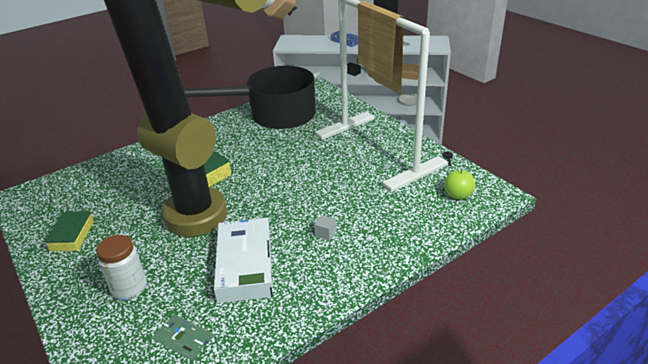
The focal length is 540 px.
**Question:** How far is the card at pixel (183, 336) to the jar at pixel (121, 266)? No need to be exact. Reply in plain English.
**Answer:** Roughly 15 cm in a straight line.

**Question:** Can you tell me whether pixel (299, 107) or the box at pixel (243, 261) is closer to the camera? Reply in plain English.
**Answer:** I'd say the box at pixel (243, 261).

**Question:** For this image, determine the depth of pixel (17, 238). No need to be exact. Reply in plain English.
**Answer:** Its depth is about 105 cm.

**Question:** The box at pixel (243, 261) and the block at pixel (325, 227): distance? No need to be exact. Reply in plain English.
**Answer:** The distance is about 16 cm.

